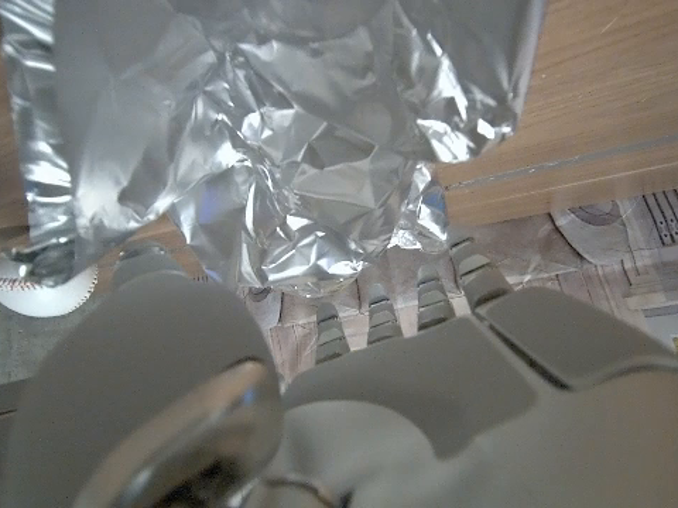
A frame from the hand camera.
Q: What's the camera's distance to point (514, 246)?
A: roughly 531 mm
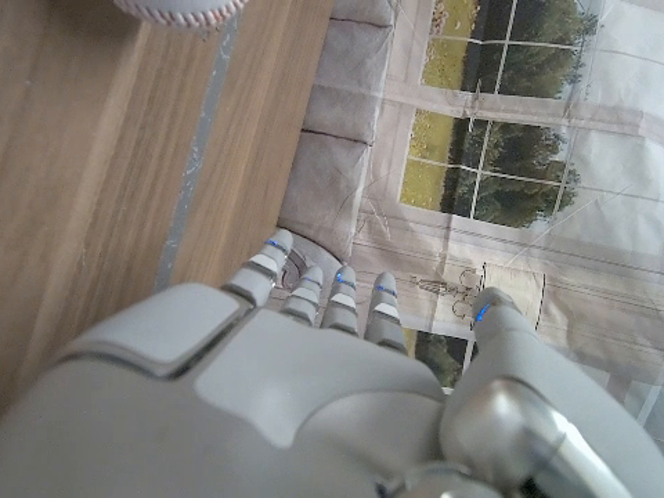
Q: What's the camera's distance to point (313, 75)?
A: roughly 515 mm
